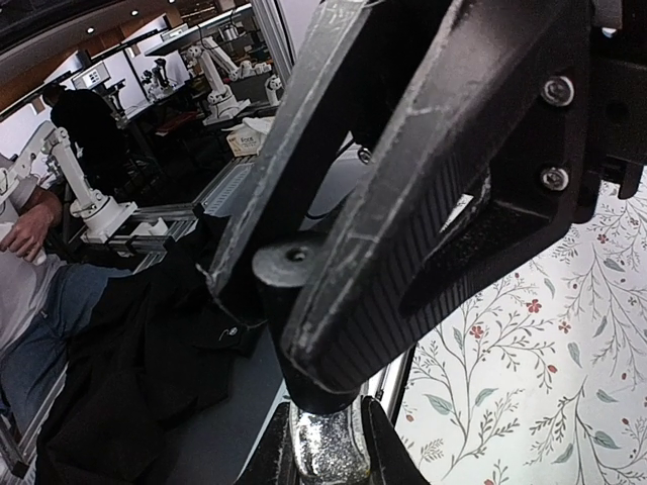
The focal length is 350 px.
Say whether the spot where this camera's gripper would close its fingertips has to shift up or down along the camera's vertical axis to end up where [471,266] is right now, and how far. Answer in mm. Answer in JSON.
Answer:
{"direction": "up", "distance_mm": 47}

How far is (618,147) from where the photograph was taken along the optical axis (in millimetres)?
62

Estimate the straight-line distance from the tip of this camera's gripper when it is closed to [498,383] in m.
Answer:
0.279

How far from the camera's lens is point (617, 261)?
334mm

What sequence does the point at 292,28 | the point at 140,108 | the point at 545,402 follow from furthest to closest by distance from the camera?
the point at 140,108 → the point at 292,28 → the point at 545,402

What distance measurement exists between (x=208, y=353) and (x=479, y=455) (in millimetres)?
339

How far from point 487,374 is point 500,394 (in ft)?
0.088

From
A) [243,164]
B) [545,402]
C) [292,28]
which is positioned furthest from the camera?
[243,164]

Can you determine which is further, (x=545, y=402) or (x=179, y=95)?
(x=179, y=95)

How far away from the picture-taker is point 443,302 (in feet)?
0.202

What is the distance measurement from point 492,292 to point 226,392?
33.9cm

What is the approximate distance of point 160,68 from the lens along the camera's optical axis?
3.282m

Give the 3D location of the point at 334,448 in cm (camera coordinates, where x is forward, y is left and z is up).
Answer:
(6.7, -0.2, -4.6)

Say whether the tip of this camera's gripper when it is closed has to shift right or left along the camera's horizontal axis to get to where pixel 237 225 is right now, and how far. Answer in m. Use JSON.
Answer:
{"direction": "left", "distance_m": 0.016}

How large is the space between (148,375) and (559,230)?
1.516ft

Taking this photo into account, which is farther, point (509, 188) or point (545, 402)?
point (545, 402)

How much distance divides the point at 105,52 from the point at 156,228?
3403 millimetres

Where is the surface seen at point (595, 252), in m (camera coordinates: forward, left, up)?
(0.356, -0.358, -0.015)

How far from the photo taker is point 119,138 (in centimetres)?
252.1

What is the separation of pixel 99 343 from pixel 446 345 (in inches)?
20.96

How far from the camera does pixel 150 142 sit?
317.8cm

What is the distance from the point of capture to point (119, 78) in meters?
2.895

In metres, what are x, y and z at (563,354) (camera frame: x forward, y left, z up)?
(0.286, -0.249, -0.119)

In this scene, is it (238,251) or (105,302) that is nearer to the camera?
(238,251)

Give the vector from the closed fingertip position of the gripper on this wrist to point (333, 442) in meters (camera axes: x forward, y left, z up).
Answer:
(-0.025, -0.001, 0.007)

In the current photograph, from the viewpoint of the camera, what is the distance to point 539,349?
0.302 meters

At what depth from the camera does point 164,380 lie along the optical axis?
1.235 feet
